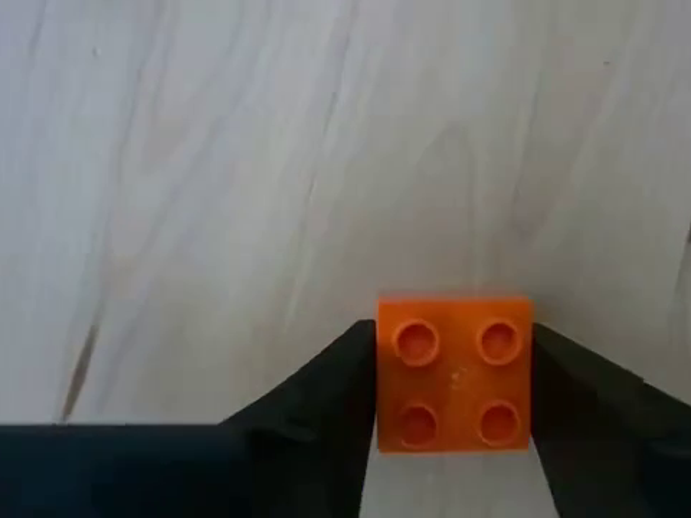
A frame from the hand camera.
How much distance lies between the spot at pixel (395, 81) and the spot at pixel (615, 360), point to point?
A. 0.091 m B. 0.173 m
A
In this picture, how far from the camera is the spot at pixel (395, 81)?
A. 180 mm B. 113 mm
B
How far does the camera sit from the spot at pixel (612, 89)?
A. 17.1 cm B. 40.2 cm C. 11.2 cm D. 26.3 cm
C
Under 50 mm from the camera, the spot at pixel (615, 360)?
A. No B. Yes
A
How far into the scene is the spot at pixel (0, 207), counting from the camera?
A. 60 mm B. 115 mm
B
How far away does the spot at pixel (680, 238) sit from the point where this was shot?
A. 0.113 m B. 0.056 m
A
